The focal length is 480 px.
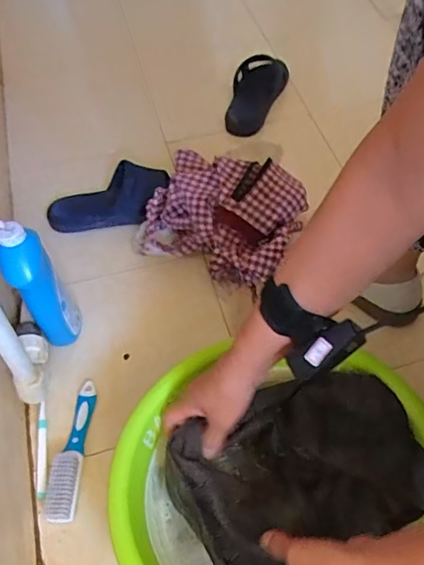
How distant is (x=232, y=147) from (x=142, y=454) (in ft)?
2.183

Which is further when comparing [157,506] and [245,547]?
[157,506]

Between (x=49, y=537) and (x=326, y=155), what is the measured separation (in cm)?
86.1

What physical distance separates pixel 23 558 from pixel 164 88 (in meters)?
1.503

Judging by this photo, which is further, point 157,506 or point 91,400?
point 91,400

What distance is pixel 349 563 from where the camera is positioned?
0.330 meters

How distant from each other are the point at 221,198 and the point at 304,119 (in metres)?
0.402

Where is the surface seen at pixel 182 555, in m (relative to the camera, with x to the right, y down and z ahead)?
(-0.034, 0.297, 0.477)

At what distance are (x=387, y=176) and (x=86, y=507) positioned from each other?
1.635ft

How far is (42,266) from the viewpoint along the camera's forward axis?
650mm

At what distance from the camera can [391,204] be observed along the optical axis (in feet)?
1.145

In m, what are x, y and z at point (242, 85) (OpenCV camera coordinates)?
(0.068, -0.378, 1.048)

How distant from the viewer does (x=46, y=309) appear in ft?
2.198

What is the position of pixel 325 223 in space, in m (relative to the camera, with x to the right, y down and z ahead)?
(0.091, -0.044, 0.386)

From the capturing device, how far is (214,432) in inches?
18.70

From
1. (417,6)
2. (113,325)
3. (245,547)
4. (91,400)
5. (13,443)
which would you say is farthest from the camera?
(113,325)

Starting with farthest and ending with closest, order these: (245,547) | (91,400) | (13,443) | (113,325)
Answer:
1. (113,325)
2. (91,400)
3. (13,443)
4. (245,547)

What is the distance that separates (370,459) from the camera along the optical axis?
0.466 meters

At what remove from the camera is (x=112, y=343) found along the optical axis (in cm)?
71.0

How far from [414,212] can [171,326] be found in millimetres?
449

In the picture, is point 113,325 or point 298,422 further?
point 113,325

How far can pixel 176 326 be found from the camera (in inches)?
28.55

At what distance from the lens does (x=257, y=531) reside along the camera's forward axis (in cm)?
45.1
